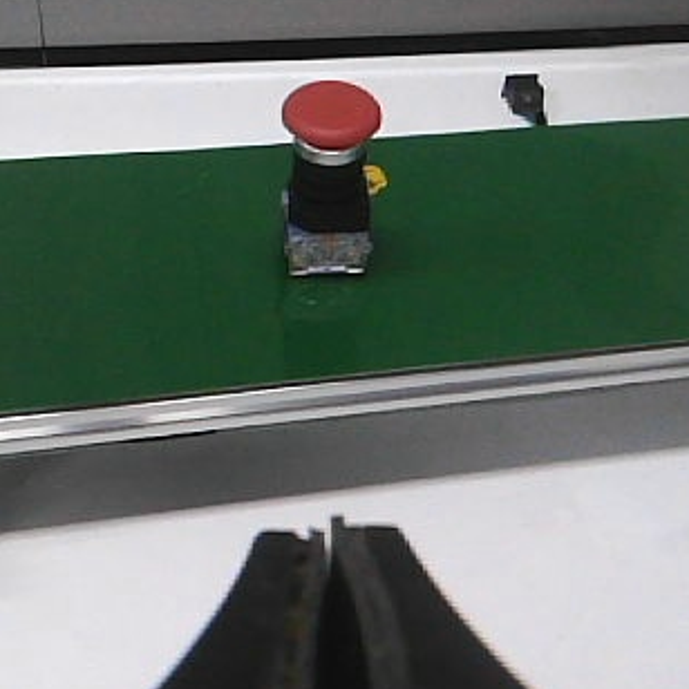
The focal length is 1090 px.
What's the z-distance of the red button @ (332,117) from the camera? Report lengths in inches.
Around 15.9 inches.
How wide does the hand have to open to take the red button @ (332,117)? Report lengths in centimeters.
It measures about 3.7 centimeters.
